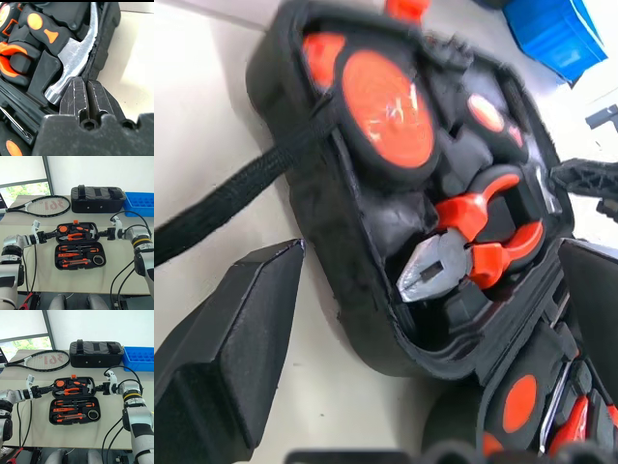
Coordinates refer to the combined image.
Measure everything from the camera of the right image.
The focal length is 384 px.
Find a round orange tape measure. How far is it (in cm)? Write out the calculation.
Location: (387, 102)
Edge pixels: (353, 54), (423, 162)
Apparent size = sqrt((423 - 353)^2 + (162 - 54)^2) = 129 px
True size: about 4.8 cm
Depth = focal length * true size / apparent size = 384 * 4.8 / 129 = 14.3 cm
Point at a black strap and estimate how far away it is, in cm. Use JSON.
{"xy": [208, 222], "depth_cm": 9.5}
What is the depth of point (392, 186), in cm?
14.0
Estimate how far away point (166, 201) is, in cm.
10.4
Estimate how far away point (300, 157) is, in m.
0.116
